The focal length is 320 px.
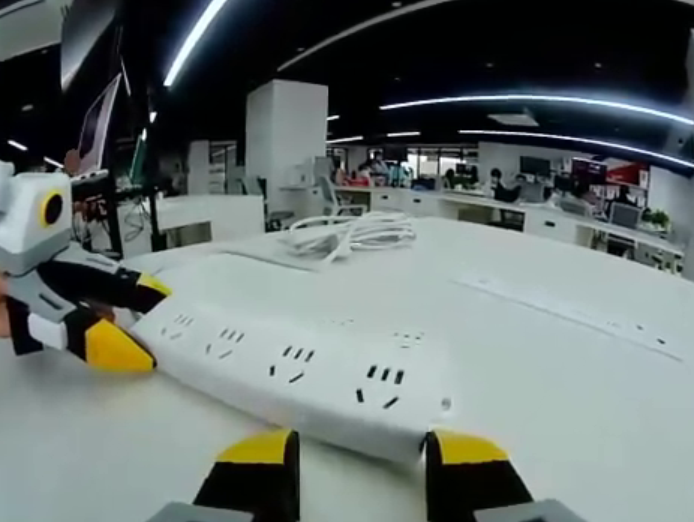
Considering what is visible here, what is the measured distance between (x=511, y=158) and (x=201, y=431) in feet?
18.891

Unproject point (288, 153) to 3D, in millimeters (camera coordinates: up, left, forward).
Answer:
(1483, 804, 4141)

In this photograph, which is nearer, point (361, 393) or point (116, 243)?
point (361, 393)

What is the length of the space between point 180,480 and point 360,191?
3.316 m

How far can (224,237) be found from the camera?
2002mm

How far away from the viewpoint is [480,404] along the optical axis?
0.486ft

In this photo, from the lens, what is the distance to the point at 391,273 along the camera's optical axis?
0.388 meters

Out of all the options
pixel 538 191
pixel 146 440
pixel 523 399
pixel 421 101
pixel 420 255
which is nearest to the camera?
pixel 146 440

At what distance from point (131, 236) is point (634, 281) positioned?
2148mm

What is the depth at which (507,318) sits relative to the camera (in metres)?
0.258

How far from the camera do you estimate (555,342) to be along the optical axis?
210 mm

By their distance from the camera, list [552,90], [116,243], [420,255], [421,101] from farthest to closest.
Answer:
[421,101]
[552,90]
[116,243]
[420,255]

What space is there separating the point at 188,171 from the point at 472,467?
230.29 inches

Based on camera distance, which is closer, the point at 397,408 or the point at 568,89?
the point at 397,408

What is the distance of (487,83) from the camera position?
3814 millimetres

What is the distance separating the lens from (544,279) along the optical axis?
0.380 m

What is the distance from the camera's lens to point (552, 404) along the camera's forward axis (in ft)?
0.456

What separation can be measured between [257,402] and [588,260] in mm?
683

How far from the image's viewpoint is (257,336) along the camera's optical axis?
0.175m

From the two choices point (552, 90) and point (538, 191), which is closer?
point (538, 191)

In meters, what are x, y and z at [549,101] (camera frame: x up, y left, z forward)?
(2.399, -2.808, 3.433)

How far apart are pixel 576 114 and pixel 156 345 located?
5598 mm

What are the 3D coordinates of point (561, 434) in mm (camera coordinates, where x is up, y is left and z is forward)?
(-85, -109, 115)
